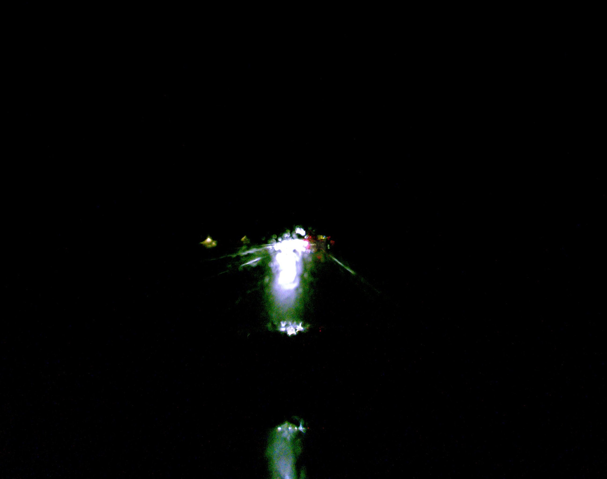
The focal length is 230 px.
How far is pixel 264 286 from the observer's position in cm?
718

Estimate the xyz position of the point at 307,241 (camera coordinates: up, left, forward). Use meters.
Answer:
(-0.32, 0.08, 26.59)

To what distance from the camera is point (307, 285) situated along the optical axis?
7.33 meters

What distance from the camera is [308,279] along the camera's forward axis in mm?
8376

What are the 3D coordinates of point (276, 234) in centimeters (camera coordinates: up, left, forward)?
(126, 1076, 7781)

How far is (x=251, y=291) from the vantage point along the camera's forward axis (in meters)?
6.84

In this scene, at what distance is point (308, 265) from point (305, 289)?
5608 mm

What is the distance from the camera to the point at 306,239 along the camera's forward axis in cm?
2659

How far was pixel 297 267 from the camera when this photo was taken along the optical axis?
11621 mm

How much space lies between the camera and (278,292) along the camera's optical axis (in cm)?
682

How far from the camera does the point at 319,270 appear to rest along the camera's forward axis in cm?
1061

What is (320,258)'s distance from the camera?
1047 inches

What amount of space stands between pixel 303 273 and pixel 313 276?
3.75 ft

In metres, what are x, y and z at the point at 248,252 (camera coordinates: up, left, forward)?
(-1.65, 7.23, 27.56)
